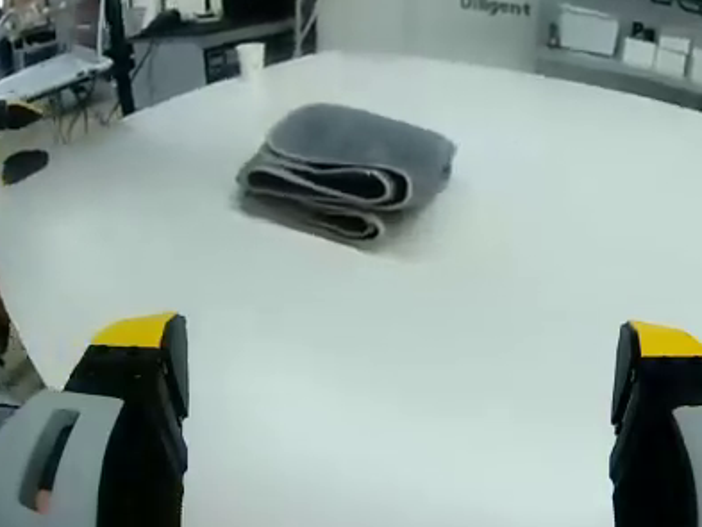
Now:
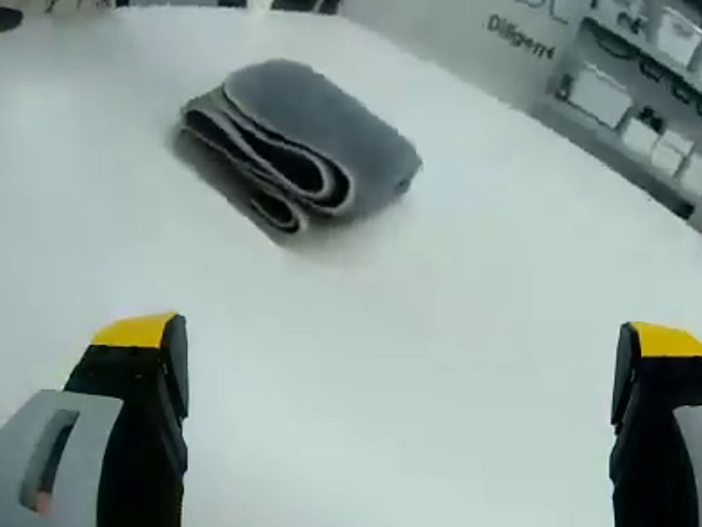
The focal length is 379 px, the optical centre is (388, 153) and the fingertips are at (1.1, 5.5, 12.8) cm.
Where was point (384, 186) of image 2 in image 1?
[433, 174]
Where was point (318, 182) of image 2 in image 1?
[381, 188]
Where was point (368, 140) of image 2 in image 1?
[405, 142]
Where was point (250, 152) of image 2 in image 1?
[314, 186]
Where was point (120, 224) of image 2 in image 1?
[227, 283]
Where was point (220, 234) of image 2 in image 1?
[309, 263]
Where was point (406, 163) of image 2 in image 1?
[442, 150]
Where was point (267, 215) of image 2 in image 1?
[344, 232]
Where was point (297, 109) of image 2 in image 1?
[336, 139]
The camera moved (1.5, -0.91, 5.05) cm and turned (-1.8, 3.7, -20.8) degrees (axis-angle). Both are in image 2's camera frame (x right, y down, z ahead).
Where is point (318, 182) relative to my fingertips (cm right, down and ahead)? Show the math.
Same point in image 1: (381, 188)
Lens distortion: small
Without the rotation = (381, 188) rotated by (1.8, -3.7, 20.8) degrees = (347, 167)
Disparity in x = 347 - 318 = 29 px
Pixels from centre = 347 - 388 = -41 px
Depth = (focal length * move right - pixels from centre * move ahead) / disparity = (379 * 1.5 - (-41) * 5.05) / 29 = (568.5 - (-207.05)) / 29 = 775.55 / 29 = 26.7 cm
Right of the camera = (x - centre x) * depth / focal length = (318 - 388) * 26.7 / 379 = -4.9 cm
Down from the camera = (y - centre y) * depth / focal length = (182 - 153) * 26.7 / 379 = 2.0 cm
From the fingertips = (right, down, depth) - fingertips = (-4.9, 2.0, 26.7) - (1.1, 5.5, 12.8) = (-6.0, -3.5, 13.9) cm
Between the fingers? no
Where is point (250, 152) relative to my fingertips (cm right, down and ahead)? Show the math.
Same point in image 1: (314, 186)
Lens distortion: too large to triangulate
Depth ≈ 27.9 cm
Right of the camera ≈ -10.6 cm
Down from the camera ≈ 0.0 cm
From the fingertips = (right, down, depth) - fingertips = (-10.6, 0.0, 27.9) - (1.1, 5.5, 12.8) = (-11.7, -5.5, 15.1) cm
Between the fingers? no
